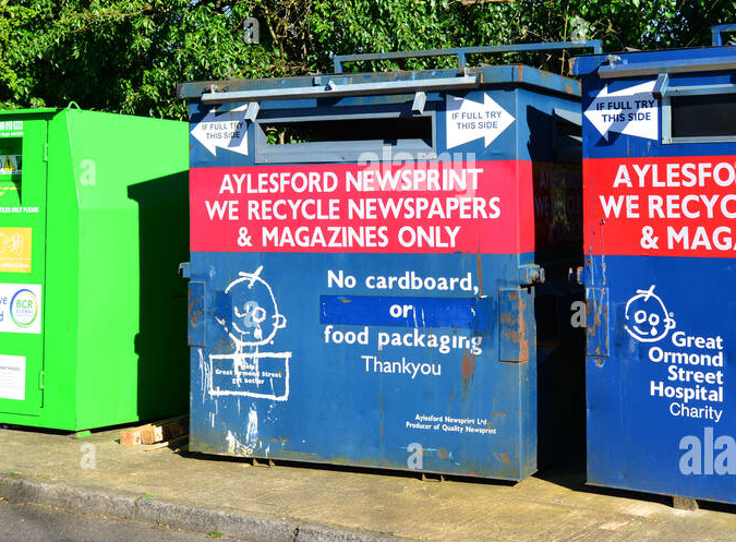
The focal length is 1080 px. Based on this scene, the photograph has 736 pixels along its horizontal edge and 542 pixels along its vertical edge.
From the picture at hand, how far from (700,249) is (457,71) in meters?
1.80

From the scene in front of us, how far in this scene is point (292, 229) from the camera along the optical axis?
22.9 ft

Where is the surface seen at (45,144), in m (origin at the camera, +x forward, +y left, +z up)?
(8.21, 2.42, 0.95)

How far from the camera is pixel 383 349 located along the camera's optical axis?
6713mm

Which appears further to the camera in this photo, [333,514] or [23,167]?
[23,167]

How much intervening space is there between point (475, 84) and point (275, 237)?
1.69 metres

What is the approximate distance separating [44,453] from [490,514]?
137 inches

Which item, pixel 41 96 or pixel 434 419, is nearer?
pixel 434 419

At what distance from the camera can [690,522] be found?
5746 millimetres

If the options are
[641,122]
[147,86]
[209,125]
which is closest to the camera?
[641,122]

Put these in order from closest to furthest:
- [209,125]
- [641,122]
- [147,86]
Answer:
1. [641,122]
2. [209,125]
3. [147,86]

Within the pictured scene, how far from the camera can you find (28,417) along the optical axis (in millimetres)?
8423

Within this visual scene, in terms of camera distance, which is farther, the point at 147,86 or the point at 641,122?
the point at 147,86

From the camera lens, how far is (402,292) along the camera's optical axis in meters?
6.65

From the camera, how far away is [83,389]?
821 cm

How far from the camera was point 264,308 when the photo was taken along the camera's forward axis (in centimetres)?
711

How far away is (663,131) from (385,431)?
8.18 feet

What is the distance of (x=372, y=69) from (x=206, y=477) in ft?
15.4

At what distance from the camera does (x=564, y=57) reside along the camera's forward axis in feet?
34.0

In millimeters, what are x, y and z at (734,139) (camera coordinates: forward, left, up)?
(5582, -1925, 693)

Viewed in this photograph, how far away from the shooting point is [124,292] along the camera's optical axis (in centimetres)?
850

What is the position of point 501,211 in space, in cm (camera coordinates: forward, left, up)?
(635, -79, 36)

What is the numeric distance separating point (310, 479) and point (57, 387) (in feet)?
7.92
